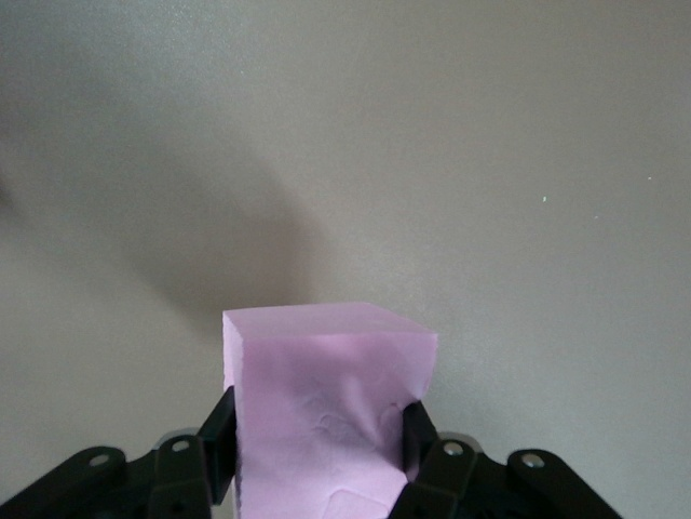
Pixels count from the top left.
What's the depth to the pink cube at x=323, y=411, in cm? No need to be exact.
12
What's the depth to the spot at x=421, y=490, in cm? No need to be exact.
9
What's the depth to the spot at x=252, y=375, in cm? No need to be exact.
12
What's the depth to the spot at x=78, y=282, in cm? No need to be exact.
22
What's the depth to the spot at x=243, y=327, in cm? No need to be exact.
13
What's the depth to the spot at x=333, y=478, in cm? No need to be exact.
13
